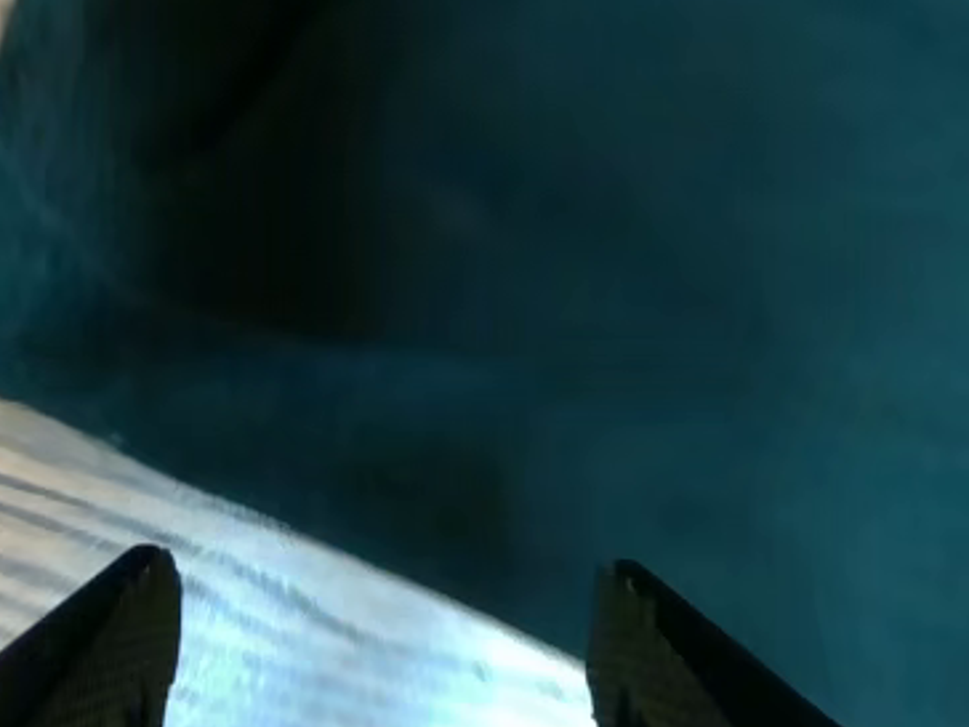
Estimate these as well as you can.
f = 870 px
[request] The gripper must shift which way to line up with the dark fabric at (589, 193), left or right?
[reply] right
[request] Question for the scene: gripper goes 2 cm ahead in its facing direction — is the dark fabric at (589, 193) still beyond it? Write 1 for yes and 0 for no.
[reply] 1
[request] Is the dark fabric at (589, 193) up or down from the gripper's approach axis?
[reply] up
